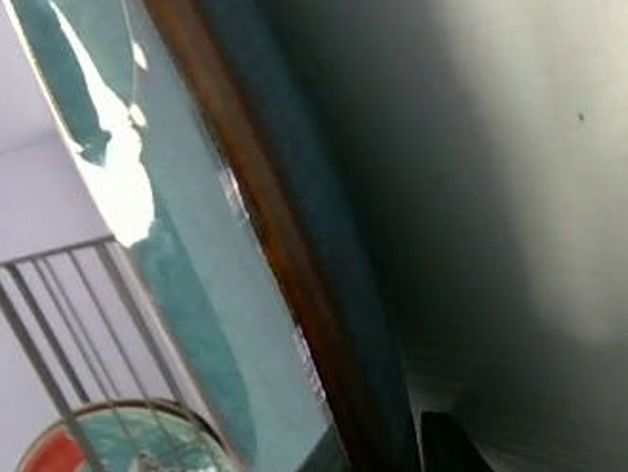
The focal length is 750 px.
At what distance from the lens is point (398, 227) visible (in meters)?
0.122

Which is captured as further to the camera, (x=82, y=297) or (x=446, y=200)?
(x=82, y=297)

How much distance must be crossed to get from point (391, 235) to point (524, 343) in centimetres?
3.5

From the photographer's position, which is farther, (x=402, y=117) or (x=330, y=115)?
(x=330, y=115)

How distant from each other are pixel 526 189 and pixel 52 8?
15.8cm

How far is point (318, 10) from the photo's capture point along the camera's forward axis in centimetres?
11.5

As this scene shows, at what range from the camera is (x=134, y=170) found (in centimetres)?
22.5

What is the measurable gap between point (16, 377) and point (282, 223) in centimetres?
96.0

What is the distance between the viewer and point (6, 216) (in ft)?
3.194

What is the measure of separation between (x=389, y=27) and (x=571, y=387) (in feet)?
0.168

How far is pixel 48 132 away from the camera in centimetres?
96.4

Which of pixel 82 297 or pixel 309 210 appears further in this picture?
pixel 82 297

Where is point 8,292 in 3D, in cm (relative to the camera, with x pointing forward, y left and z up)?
(66.0, 25.5, -4.9)

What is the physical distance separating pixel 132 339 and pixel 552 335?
659 mm

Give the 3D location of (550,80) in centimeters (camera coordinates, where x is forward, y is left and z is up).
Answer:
(7.0, -2.2, 1.5)

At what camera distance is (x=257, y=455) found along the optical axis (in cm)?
22.0

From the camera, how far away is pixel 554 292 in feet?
0.282

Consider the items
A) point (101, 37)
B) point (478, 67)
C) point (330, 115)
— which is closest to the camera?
point (478, 67)

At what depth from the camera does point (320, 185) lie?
10.2 centimetres

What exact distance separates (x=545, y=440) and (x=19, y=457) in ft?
3.204

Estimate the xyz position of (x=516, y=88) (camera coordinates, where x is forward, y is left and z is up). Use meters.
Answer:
(0.076, -0.021, 0.015)

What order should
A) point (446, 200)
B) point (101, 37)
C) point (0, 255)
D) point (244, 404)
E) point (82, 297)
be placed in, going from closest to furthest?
point (446, 200)
point (101, 37)
point (244, 404)
point (82, 297)
point (0, 255)

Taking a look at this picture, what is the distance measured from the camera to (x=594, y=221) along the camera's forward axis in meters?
0.073
